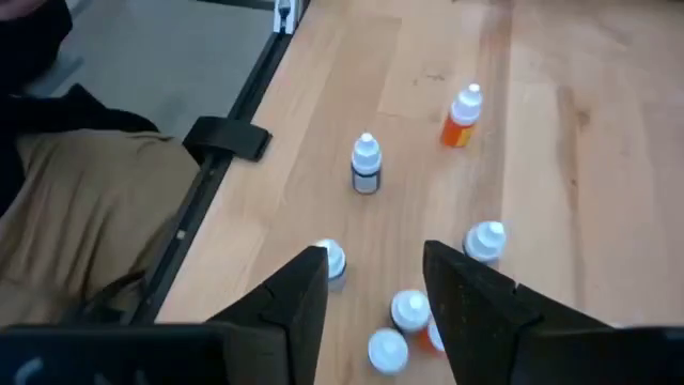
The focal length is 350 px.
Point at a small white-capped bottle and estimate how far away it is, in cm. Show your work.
Pixel: (367, 155)
Opposite edges: (352, 163), (381, 163)
Apparent span = 381 − 352 = 29 px
Actual span ≈ 1.7 cm
Depth = focal length × actual span ÷ apparent span = 350 × 1.7 ÷ 29 = 20.5 cm
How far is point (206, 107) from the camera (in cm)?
138.7
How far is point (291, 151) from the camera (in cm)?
24.4
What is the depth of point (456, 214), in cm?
21.4
